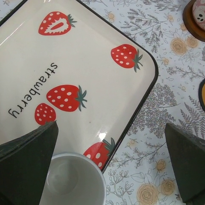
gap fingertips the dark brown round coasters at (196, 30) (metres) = 0.366
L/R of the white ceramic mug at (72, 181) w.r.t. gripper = left
